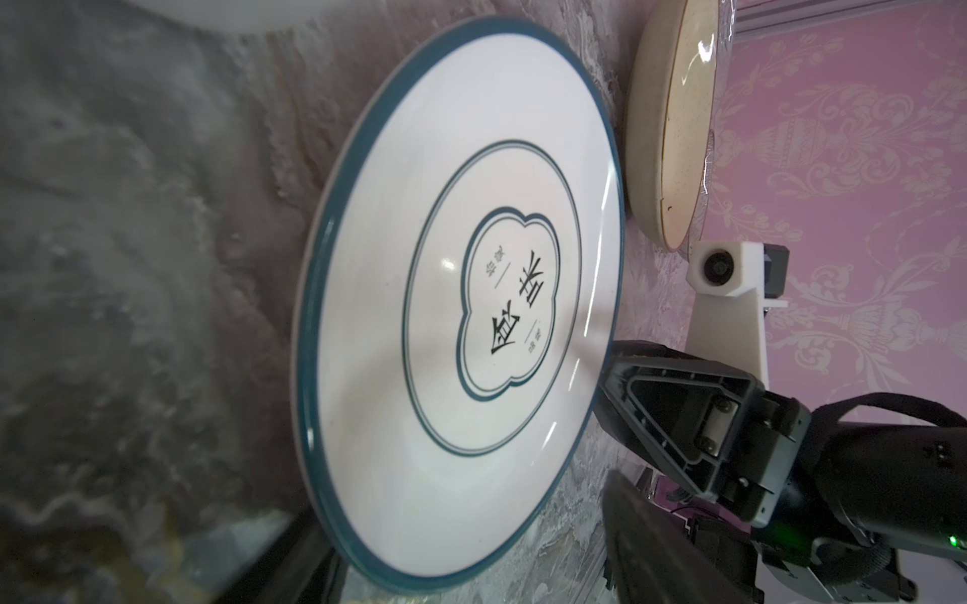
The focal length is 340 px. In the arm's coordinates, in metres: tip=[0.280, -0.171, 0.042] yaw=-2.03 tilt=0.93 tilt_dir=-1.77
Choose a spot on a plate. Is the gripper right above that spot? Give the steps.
Plate: at (458, 309)
Spot straight below the gripper: (442, 464)
Gap right in the image ≈ 0.014 m
Gap up in the image ≈ 0.042 m
Image right, in the arm's axes = (cos(yaw), sin(yaw)) = (cos(-2.03), sin(-2.03)) = (-0.443, -0.896)
Image up, in the arm's axes = (-sin(yaw), cos(yaw)) = (0.896, -0.443)
Move = gap right * image right + gap up * image up = 0.014 * (-0.443, -0.896) + 0.042 * (0.896, -0.443) = (0.031, -0.031) m
Target = tip + move = (0.280, -0.171) + (0.031, -0.031) = (0.311, -0.202) m
Distance to move = sqrt(0.031^2 + (-0.031)^2) = 0.044 m
Lined up (within 0.02 m)? 0.044 >= 0.02, so no
